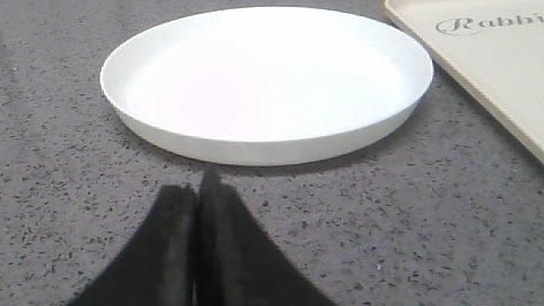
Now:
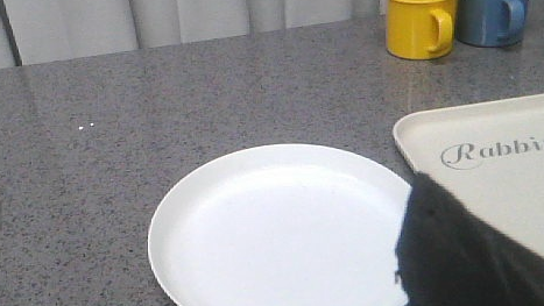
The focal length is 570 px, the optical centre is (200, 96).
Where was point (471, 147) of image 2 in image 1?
[469, 20]
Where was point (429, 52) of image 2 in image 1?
out of view
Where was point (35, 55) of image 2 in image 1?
out of view
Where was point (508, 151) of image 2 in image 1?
[510, 23]
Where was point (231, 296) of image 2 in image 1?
[193, 127]
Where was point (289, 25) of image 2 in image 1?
out of view
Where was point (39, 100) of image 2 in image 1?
out of view
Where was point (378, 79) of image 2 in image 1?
out of view
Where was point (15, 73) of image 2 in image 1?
out of view
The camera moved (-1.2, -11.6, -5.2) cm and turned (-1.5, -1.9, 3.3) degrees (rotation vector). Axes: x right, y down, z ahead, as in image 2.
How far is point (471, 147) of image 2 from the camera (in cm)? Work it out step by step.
Same point in image 1: (469, 20)
Lens distortion: small
Without the rotation = (469, 20) rotated by (1.5, 1.9, -3.3) degrees = (488, -13)
Disparity in y = -13 − 147 = -160 px
Pixels from centre = -13 − 96 = -109 px
Depth = (focal length × move down − pixels from centre × move ahead) ÷ disparity = (570 × (-11.6) − (-109) × (-5.2)) ÷ (-160) = (-6612 − 566.8) ÷ (-160) = -7178.8 ÷ (-160) = 44.9 cm
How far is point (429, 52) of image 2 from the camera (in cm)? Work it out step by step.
Same point in image 1: out of view, so can't triangulate
Depth ≈ 59.6 cm
